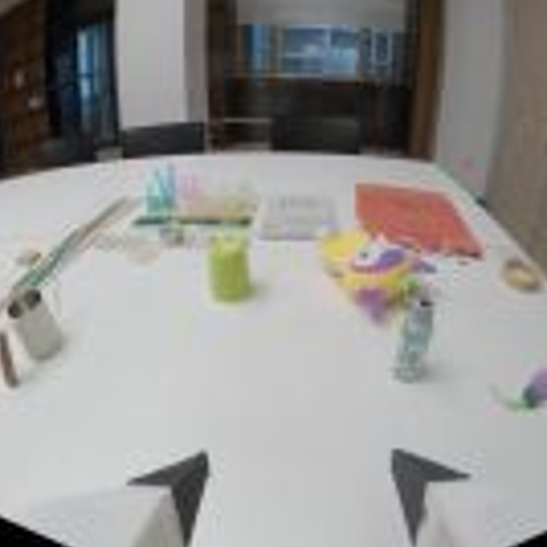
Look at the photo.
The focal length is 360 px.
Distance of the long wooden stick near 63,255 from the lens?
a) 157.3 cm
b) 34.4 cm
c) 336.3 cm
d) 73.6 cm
d) 73.6 cm
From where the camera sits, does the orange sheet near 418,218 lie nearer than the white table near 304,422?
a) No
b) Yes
a) No
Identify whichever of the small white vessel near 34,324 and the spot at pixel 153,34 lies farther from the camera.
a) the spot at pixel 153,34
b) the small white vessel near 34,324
a) the spot at pixel 153,34
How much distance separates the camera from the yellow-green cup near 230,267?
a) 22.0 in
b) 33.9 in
a) 22.0 in
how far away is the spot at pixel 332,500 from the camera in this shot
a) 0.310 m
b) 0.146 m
a) 0.310 m
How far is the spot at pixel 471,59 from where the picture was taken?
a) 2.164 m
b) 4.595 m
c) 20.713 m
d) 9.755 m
a) 2.164 m
